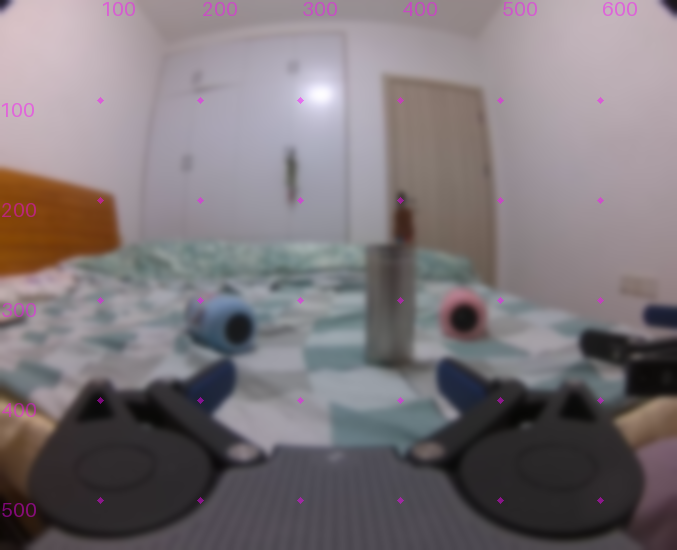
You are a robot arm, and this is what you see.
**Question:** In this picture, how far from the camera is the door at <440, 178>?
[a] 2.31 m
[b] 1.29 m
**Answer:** [a]

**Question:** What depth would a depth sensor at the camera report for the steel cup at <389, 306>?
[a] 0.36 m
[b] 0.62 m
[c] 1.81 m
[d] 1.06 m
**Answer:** [a]

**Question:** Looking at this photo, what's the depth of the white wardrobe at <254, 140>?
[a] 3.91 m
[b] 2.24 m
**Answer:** [b]

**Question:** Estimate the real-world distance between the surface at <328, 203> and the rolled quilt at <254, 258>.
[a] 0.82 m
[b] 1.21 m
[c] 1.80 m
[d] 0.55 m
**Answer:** [b]

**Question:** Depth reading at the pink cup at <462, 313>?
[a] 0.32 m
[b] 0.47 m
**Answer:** [b]

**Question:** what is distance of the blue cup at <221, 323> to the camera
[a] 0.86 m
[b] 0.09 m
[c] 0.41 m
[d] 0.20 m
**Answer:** [c]

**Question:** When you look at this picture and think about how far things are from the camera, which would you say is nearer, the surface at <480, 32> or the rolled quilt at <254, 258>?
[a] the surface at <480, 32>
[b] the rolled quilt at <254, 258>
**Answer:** [b]

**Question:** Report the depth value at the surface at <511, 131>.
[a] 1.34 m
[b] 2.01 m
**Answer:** [b]

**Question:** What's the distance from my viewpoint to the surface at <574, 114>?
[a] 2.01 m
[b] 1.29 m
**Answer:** [b]

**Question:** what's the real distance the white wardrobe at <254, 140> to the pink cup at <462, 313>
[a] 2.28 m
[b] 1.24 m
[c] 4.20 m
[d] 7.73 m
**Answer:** [a]

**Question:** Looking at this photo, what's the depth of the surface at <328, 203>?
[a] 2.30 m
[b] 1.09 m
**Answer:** [a]

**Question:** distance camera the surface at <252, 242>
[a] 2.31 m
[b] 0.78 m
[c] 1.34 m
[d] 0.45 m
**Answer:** [a]

